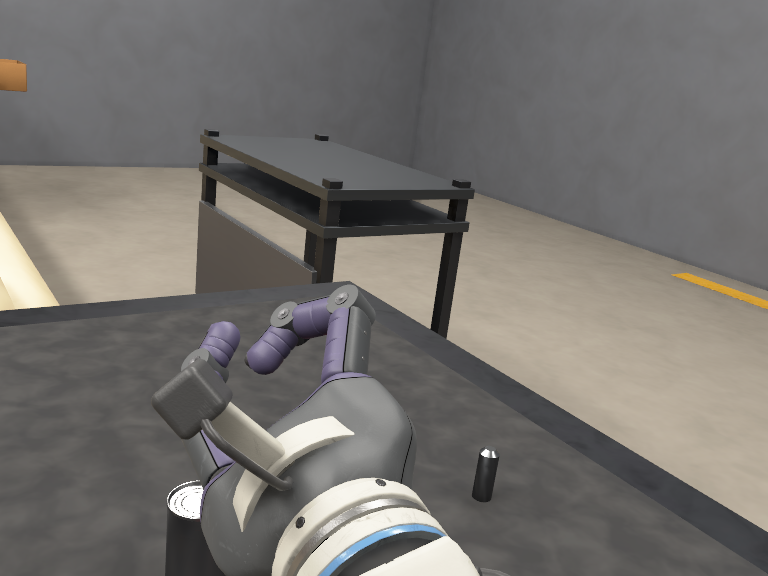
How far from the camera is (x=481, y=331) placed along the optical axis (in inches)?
151.32

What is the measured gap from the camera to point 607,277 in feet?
17.057

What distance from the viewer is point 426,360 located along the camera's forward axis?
1165mm

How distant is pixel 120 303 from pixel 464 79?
7177 millimetres

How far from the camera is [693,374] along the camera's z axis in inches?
142.74

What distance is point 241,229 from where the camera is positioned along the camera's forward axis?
231.8 cm

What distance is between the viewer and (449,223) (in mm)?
2135

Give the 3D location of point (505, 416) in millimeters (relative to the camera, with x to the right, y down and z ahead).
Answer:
(168, 178, 1012)

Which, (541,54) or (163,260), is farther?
(541,54)

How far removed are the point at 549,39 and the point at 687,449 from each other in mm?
5032

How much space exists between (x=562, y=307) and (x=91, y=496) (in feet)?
12.860

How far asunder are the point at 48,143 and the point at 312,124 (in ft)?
8.702

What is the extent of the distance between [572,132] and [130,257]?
4.249m

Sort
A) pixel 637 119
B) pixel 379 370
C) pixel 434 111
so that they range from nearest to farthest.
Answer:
1. pixel 379 370
2. pixel 637 119
3. pixel 434 111

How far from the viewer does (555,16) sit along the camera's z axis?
22.382 feet

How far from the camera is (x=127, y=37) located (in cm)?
657.0

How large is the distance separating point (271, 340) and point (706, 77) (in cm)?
610.1

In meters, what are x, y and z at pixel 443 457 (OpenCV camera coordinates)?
(0.072, 0.206, 0.888)

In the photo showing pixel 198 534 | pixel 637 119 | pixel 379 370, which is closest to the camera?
pixel 198 534

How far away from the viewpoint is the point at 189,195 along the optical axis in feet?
19.979

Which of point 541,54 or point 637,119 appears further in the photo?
point 541,54

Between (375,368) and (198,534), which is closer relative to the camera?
(198,534)

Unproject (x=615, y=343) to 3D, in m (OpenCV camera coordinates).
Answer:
(1.239, 0.297, 3.916)
